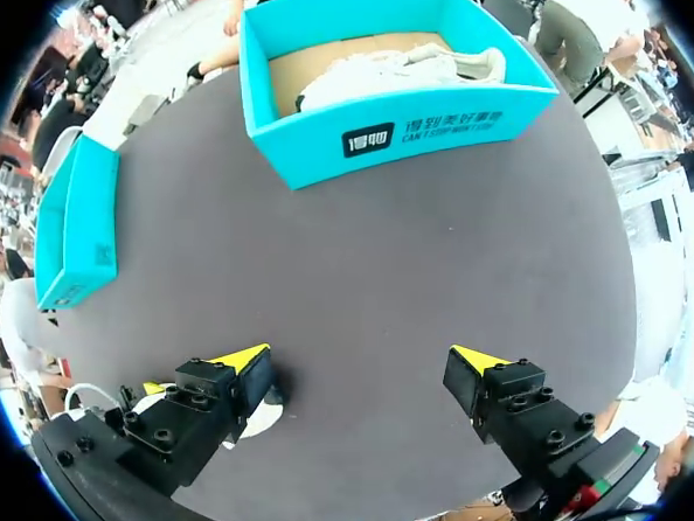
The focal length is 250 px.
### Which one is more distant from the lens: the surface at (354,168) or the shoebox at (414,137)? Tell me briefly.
Looks like the surface at (354,168).

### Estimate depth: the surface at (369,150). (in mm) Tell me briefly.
266 millimetres from the camera.

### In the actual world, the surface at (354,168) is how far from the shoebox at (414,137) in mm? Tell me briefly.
My estimate is 89 millimetres.

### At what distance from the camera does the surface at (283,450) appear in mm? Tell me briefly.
Around 291 millimetres.

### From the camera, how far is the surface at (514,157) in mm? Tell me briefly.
Estimated at 304 millimetres.

